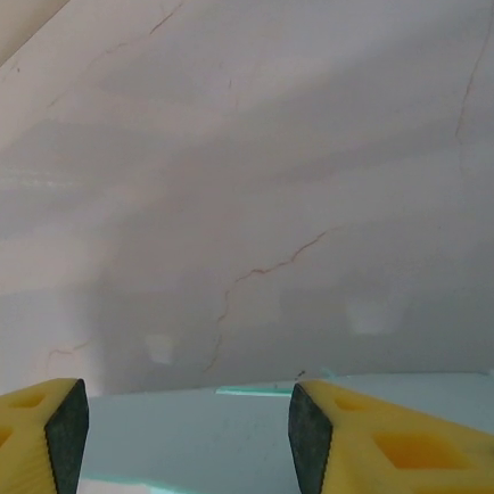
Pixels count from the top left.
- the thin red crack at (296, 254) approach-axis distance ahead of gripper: 0.131 m
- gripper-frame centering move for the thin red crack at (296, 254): 0.055 m to the right and 0.036 m down
